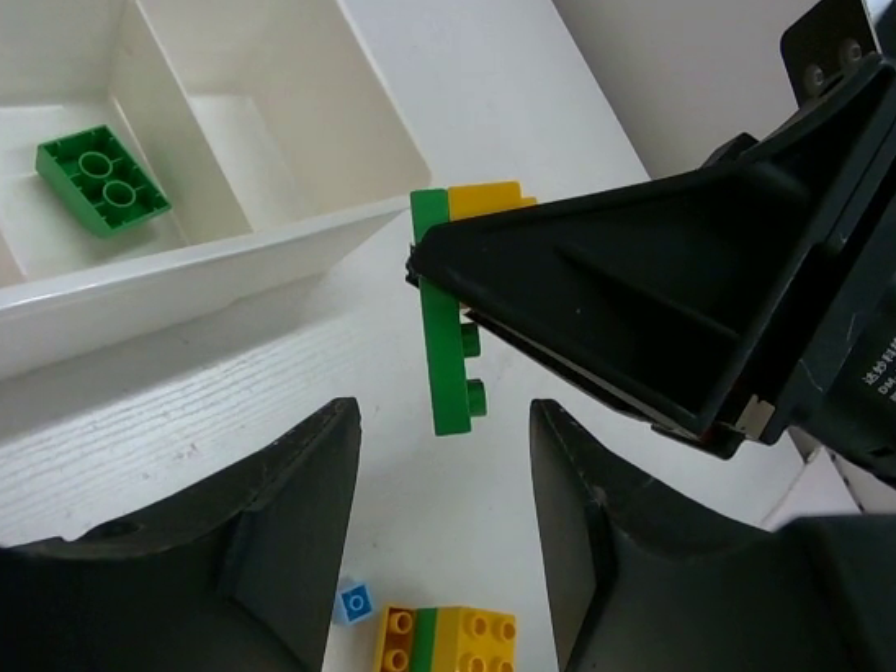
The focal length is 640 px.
<question>Starting at the yellow brick at pixel 471,669 in the picture, which horizontal direction leads toward the green brick at pixel 90,170, right or left?</question>
<answer>left</answer>
<question>If a tool must reach the yellow brick at pixel 471,669 from the side not facing the green brick at pixel 90,170, is that right or left, from the camera's view?</question>
<answer>right</answer>
